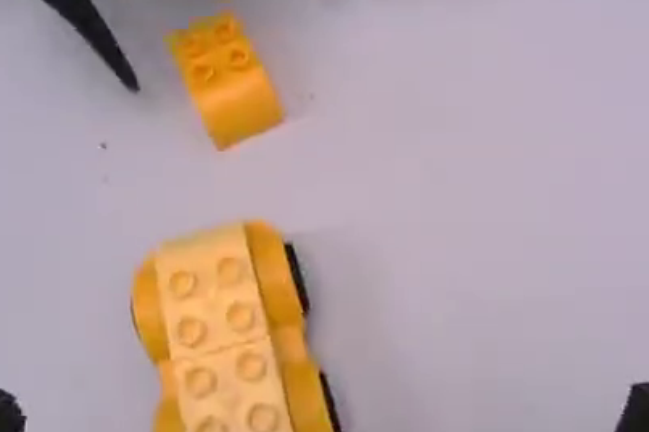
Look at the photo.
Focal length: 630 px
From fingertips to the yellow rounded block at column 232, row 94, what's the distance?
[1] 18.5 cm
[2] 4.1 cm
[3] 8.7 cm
1
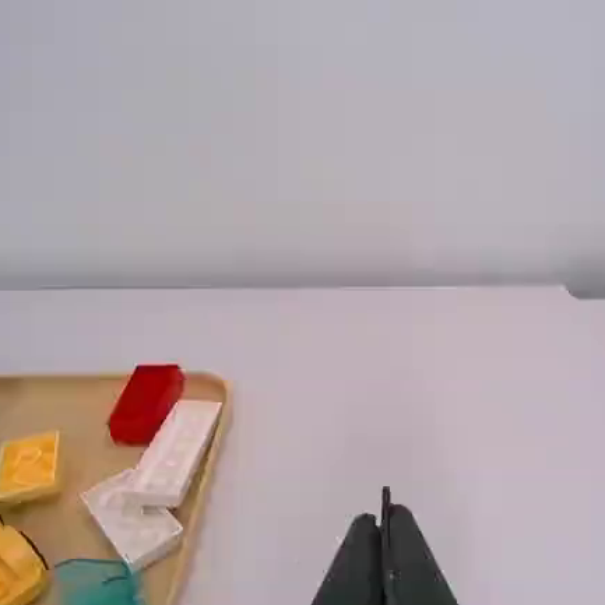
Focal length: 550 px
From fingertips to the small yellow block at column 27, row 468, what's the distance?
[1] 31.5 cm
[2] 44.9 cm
1
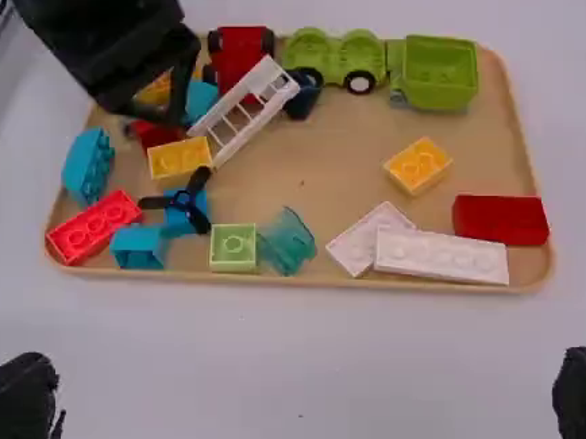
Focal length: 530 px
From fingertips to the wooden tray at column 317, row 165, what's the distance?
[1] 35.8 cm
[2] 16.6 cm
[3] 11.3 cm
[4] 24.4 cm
1
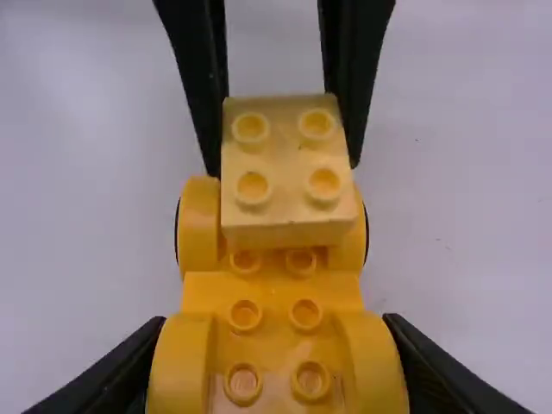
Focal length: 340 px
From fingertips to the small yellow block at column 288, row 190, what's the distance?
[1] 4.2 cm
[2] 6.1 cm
1
